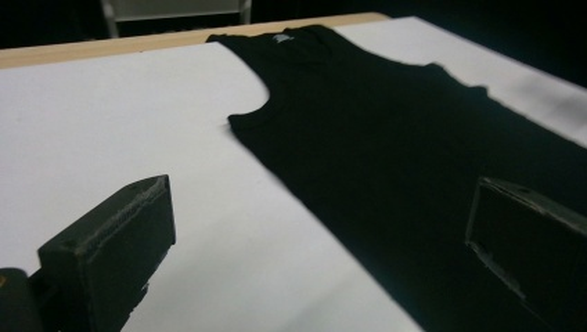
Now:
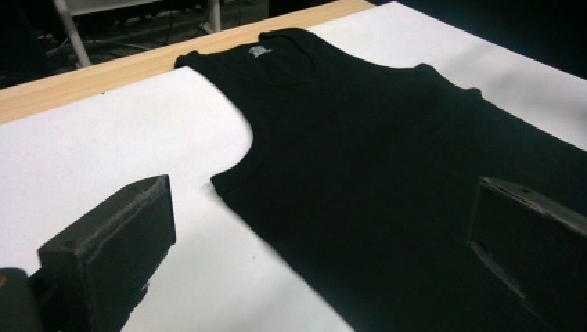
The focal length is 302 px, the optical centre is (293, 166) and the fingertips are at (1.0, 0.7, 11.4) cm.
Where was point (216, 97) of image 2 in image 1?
[240, 65]
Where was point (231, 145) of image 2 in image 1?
[249, 100]
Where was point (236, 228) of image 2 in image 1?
[245, 159]
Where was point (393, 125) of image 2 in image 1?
[400, 105]
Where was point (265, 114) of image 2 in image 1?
[282, 81]
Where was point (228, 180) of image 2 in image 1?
[243, 122]
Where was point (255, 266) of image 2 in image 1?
[260, 190]
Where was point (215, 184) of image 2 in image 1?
[231, 122]
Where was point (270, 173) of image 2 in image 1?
[282, 123]
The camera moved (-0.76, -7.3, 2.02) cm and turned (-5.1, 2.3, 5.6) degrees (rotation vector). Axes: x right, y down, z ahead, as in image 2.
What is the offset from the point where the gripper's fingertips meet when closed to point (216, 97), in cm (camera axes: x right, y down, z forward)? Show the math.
Same point in image 1: (240, 65)
Lens distortion: small
Corrected for the turn = (240, 65) rotated by (5.1, -2.3, -5.6) degrees = (214, 40)
Parallax in y = 40 - 97 = -57 px
Pixels from centre = 40 - 166 = -126 px
Depth = (focal length * move down - pixels from centre * move ahead) / parallax = (302 * (-7.3) - (-126) * 2.02) / (-57) = (-2204.6 - (-254.52)) / (-57) = -1950.08 / (-57) = 34.2 cm
Right of the camera = (x - centre x) * depth / focal length = (216 - 293) * 34.2 / 302 = -8.7 cm
Down from the camera = (y - centre y) * depth / focal length = (97 - 166) * 34.2 / 302 = -7.8 cm
Offset = (right, down, depth) - fingertips = (-8.7, -7.8, 34.2) - (1.0, 0.7, 11.4) = (-9.7, -8.5, 22.8) cm
Between the fingers? no
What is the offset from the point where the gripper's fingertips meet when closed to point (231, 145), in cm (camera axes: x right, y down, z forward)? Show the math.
Same point in image 1: (249, 100)
Lens distortion: small
Corrected for the turn = (249, 100) rotated by (5.1, -2.3, -5.6) degrees = (228, 76)
Parallax in y = 76 - 145 = -69 px
Pixels from centre = 76 - 166 = -90 px
Depth = (focal length * move down - pixels from centre * move ahead) / parallax = (302 * (-7.3) - (-90) * 2.02) / (-69) = (-2204.6 - (-181.8)) / (-69) = -2022.8 / (-69) = 29.3 cm
Right of the camera = (x - centre x) * depth / focal length = (231 - 293) * 29.3 / 302 = -6.0 cm
Down from the camera = (y - centre y) * depth / focal length = (145 - 166) * 29.3 / 302 = -2.0 cm
Offset = (right, down, depth) - fingertips = (-6.0, -2.0, 29.3) - (1.0, 0.7, 11.4) = (-7.0, -2.7, 17.9) cm
Between the fingers? no
